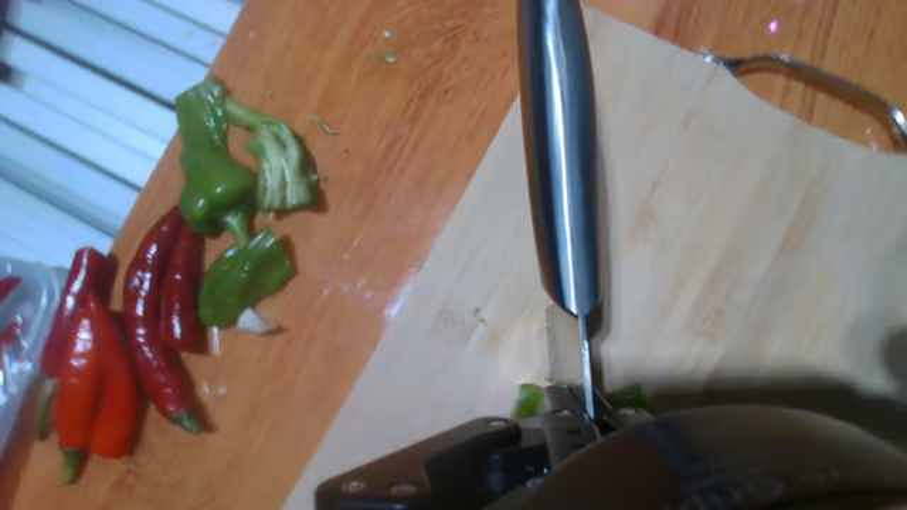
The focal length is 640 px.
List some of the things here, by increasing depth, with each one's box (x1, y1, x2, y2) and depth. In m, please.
green pepper piece: [512, 384, 546, 421], 0.270 m
green pepper piece: [604, 384, 646, 409], 0.271 m
wooden cutting board: [286, 11, 907, 509], 0.276 m
red chili pepper: [55, 309, 102, 484], 0.296 m
red chili pepper: [86, 295, 139, 459], 0.298 m
green pepper piece: [176, 78, 257, 245], 0.299 m
red chili pepper: [123, 207, 201, 434], 0.300 m
green pepper piece: [198, 228, 293, 327], 0.301 m
green pepper piece: [225, 96, 319, 211], 0.301 m
red chili pepper: [162, 225, 205, 353], 0.303 m
red chili pepper: [35, 246, 108, 439], 0.309 m
red chili pepper: [0, 314, 24, 353], 0.314 m
clear plastic bag: [0, 256, 67, 459], 0.314 m

